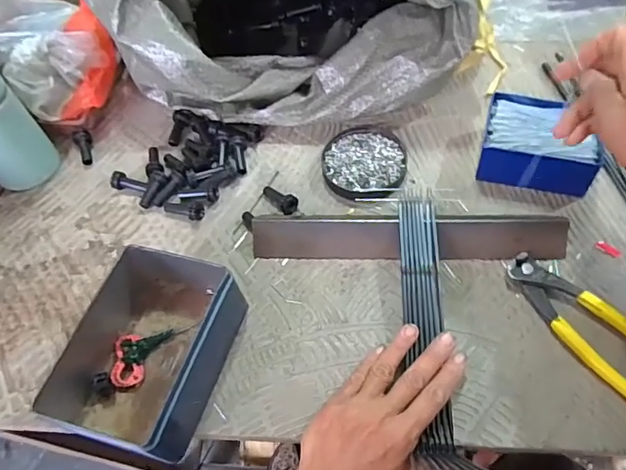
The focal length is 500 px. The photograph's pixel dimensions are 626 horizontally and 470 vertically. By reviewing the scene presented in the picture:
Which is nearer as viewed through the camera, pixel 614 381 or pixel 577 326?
pixel 614 381

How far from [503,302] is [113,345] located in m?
0.336

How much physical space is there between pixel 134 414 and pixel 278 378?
0.118 m

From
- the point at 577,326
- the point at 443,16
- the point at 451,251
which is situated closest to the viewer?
the point at 577,326

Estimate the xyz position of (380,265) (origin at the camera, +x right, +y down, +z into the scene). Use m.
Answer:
(0.064, 0.030, 0.454)

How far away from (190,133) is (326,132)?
0.480ft

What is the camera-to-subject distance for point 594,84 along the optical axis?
36.5 centimetres

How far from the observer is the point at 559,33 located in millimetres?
615

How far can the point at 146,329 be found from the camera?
44.4cm

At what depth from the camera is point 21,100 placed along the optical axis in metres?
0.542

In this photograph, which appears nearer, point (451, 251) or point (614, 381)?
point (614, 381)

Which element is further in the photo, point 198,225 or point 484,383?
point 198,225

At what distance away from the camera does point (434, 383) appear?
0.360 meters

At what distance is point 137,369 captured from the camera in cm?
41.7

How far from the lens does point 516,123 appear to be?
0.484m

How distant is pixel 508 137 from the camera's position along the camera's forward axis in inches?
18.79

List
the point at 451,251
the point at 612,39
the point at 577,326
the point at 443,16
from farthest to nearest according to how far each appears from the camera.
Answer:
the point at 443,16 → the point at 451,251 → the point at 577,326 → the point at 612,39

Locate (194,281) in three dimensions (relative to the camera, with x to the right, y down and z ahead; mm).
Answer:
(-104, 44, 457)

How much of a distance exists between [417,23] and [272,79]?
153mm

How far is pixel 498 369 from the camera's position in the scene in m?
0.383

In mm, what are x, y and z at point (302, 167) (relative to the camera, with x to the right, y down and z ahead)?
(-8, -67, 534)

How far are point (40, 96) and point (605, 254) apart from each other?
1.859 ft

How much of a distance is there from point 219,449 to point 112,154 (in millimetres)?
837
